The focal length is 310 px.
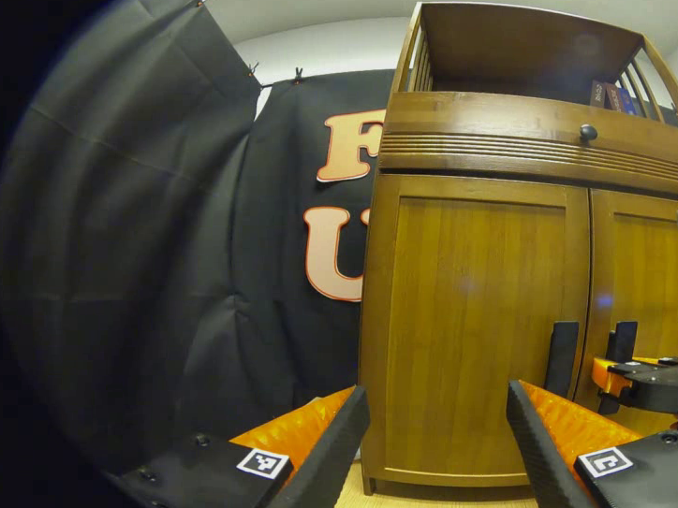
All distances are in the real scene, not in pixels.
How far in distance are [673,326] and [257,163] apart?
126.0cm

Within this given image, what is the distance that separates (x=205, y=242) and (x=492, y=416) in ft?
3.22

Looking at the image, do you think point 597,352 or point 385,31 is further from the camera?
point 385,31

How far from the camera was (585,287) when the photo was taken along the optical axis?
258mm

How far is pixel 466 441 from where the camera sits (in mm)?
299

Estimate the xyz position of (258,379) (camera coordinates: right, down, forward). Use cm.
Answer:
(-32.2, 49.7, 97.9)

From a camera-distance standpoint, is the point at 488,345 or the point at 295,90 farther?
the point at 295,90

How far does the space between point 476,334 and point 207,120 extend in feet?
3.69

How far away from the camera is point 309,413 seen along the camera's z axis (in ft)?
0.39

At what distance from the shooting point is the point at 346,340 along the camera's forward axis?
0.95m

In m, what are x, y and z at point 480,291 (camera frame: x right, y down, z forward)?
(0.159, 0.050, 0.309)

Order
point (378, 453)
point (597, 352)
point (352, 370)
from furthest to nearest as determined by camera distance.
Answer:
point (352, 370) → point (378, 453) → point (597, 352)

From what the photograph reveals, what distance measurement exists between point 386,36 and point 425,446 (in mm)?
1546

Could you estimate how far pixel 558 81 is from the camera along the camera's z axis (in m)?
0.57

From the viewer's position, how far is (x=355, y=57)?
1041 millimetres

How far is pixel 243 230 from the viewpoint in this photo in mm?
1032

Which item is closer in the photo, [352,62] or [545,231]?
[545,231]

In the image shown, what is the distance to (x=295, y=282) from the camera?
1.03m

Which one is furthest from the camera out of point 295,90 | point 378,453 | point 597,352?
point 295,90

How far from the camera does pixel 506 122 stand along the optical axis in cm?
31.1

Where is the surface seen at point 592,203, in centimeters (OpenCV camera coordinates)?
(29.6, -7.2, 25.8)

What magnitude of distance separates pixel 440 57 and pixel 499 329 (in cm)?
84.0

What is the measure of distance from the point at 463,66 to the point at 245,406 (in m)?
1.45
